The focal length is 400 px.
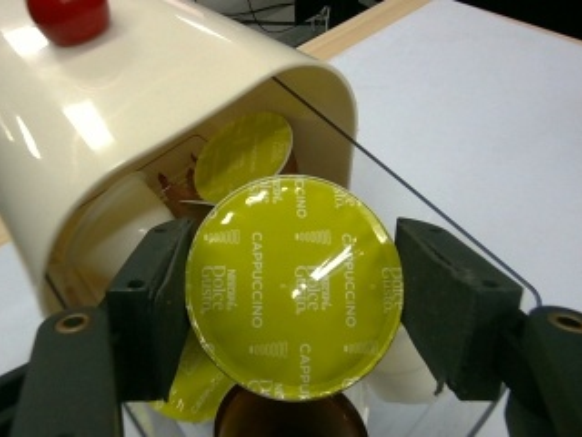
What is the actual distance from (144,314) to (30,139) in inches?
3.24

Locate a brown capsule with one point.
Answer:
(286, 419)

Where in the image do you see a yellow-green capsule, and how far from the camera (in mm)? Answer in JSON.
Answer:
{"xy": [295, 288], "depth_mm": 81}

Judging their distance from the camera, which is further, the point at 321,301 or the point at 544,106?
the point at 544,106

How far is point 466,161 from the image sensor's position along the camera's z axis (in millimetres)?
375

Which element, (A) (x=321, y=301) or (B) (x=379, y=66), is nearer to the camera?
(A) (x=321, y=301)

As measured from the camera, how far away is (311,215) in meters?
0.085

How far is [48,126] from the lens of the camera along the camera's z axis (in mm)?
113

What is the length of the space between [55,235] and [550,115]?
0.454 meters

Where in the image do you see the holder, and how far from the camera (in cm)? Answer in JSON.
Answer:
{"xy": [102, 117], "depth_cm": 11.0}

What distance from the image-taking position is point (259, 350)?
7.9 centimetres

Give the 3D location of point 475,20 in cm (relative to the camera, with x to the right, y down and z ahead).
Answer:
(23.6, -25.4, 52.4)

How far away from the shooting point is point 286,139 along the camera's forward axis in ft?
0.591

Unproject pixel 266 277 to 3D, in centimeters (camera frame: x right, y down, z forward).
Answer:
(-0.5, 1.2, 8.2)

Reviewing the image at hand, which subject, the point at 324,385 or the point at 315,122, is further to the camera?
the point at 315,122

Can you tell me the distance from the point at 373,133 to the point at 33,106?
33.3 cm

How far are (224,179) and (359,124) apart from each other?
0.273m

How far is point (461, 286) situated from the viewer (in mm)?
73

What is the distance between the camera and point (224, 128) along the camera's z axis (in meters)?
0.201

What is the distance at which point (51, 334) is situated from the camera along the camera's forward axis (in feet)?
0.195
